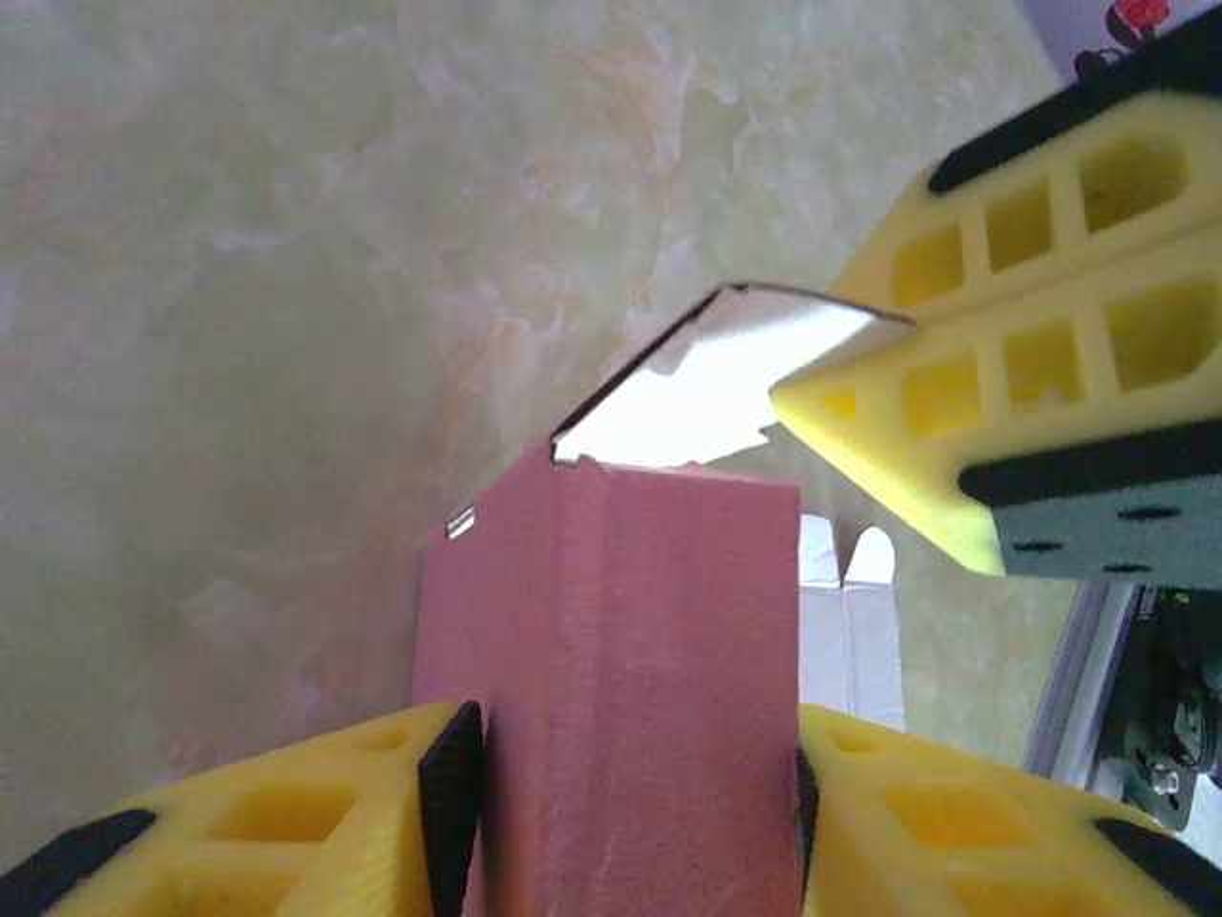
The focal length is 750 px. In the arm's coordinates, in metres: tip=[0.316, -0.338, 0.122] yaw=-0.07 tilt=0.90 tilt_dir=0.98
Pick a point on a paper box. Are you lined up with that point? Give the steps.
Paper box: pixel (640, 669)
Where the gripper would land, going straight down: (619, 692)
Offset right in the image: about -0.012 m, ignoring height (the point only appears right of the landing spot because of the viewpoint)
Offset up in the image: about 0.003 m
Image right, in the arm's axes = (cos(yaw), sin(yaw)) = (cos(-0.07), sin(-0.07)) = (0.998, -0.070)
Image up, in the arm's axes = (-sin(yaw), cos(yaw)) = (0.070, 0.998)
Move = offset right * image right + offset up * image up = -0.012 * (0.998, -0.070) + 0.003 * (0.070, 0.998) = (-0.012, 0.004) m
New position = tip + move = (0.316, -0.338) + (-0.012, 0.004) = (0.304, -0.334) m
Distance to move = sqrt((-0.012)^2 + 0.004^2) = 0.013 m
Lined up (within 0.02 m)? 0.013 < 0.02, so yes
